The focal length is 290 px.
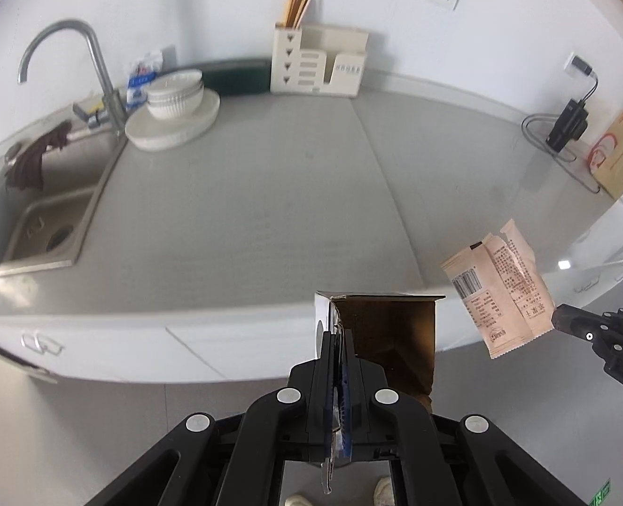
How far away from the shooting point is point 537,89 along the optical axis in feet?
2.08

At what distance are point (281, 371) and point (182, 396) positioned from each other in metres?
0.42

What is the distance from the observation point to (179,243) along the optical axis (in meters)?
0.36

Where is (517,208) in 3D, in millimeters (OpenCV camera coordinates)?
(420, -99, 478)

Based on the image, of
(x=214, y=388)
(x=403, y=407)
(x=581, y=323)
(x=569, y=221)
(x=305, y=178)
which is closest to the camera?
(x=403, y=407)

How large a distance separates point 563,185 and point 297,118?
77.0cm

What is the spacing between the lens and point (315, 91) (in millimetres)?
603

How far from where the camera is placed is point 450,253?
0.39m

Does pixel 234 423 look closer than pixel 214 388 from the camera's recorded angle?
Yes

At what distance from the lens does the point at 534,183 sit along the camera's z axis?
551mm

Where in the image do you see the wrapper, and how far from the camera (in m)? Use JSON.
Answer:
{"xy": [500, 290], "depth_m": 0.203}

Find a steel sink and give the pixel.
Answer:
[35, 224]

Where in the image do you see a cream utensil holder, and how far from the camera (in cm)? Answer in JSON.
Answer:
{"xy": [316, 64], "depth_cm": 54.2}

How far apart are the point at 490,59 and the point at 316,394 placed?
37.07 inches

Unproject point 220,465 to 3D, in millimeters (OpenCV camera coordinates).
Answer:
(-26, 56, 59)

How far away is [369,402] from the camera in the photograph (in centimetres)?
7.4

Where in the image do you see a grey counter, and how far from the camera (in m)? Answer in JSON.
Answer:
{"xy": [260, 205], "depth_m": 0.402}

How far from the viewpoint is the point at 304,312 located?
33.8cm

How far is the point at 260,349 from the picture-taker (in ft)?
1.87

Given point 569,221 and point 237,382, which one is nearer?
point 569,221

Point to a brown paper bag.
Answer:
(622,153)

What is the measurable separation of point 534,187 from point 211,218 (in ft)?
2.31
